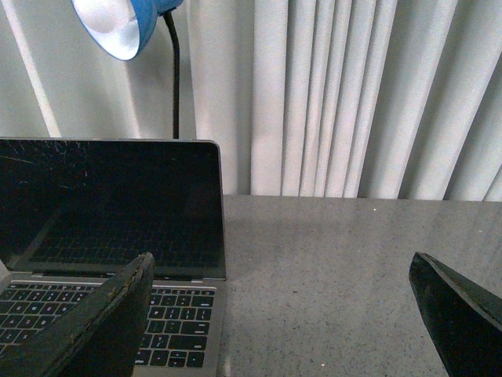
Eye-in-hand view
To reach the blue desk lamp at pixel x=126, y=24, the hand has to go left.
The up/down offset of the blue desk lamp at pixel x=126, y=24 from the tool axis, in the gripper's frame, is 5.8 centimetres up.
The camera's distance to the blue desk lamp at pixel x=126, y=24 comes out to 35.8 centimetres.
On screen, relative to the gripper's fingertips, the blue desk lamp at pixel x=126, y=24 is higher.
